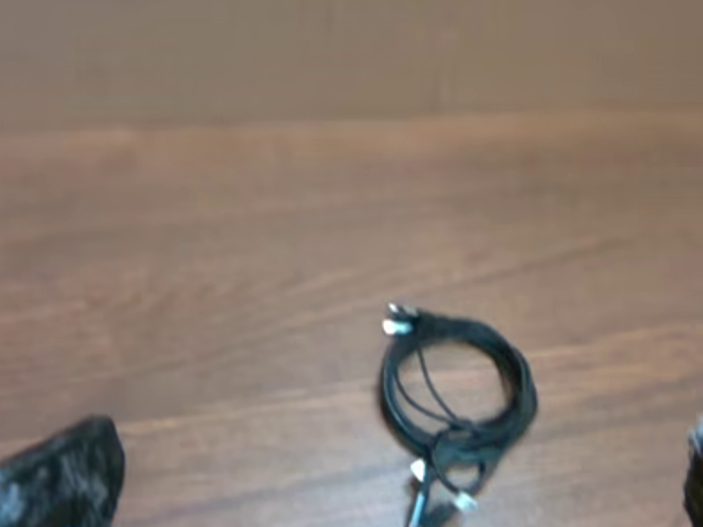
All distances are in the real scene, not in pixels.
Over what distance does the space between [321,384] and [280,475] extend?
8.0 cm

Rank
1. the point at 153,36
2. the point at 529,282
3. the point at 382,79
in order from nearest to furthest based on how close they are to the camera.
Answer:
1. the point at 529,282
2. the point at 153,36
3. the point at 382,79

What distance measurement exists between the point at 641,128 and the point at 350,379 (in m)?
0.576

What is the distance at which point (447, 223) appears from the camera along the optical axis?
0.618m

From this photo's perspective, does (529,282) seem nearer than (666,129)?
Yes

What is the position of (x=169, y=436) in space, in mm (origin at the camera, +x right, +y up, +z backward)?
(-132, -127, -447)

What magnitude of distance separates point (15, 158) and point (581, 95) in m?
0.704

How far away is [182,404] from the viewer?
465 millimetres

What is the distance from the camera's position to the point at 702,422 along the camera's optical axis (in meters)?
0.481

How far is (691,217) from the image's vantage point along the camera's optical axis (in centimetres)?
65.9

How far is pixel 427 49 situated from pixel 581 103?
0.267 metres

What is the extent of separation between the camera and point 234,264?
0.559 m

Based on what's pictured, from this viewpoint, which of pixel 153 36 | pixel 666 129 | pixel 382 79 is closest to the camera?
pixel 153 36

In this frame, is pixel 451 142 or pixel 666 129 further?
pixel 666 129

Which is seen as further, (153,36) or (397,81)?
(397,81)

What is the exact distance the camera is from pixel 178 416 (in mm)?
458

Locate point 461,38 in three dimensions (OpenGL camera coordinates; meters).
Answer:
(0.134, 0.272, -0.686)

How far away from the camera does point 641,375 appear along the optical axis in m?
0.509

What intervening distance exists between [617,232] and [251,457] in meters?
0.455

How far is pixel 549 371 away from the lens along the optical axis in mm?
505

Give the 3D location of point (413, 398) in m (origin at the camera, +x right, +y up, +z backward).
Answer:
(0.052, -0.111, -0.480)

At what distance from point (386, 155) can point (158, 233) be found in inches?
10.61

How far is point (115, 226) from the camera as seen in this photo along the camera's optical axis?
1.899 ft
